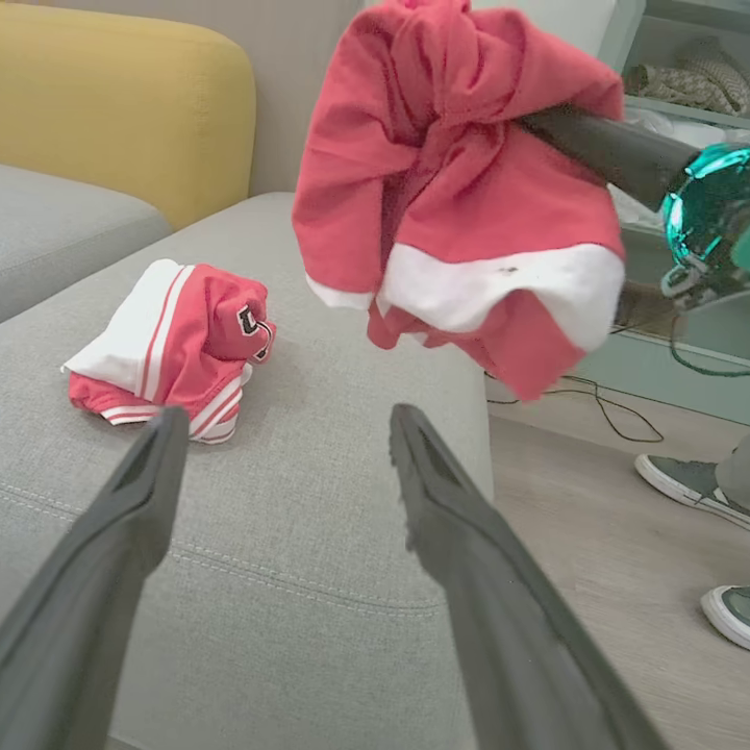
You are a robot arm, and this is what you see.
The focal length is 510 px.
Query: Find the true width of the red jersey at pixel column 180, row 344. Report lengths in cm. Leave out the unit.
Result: 12.1
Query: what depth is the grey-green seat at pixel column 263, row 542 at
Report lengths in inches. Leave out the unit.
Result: 13.8
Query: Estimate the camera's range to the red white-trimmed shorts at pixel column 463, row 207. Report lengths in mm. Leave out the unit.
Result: 207
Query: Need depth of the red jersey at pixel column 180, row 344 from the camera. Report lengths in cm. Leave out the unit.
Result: 37.8
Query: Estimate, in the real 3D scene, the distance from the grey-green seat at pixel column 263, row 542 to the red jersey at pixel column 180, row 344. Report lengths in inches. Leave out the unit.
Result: 6.0
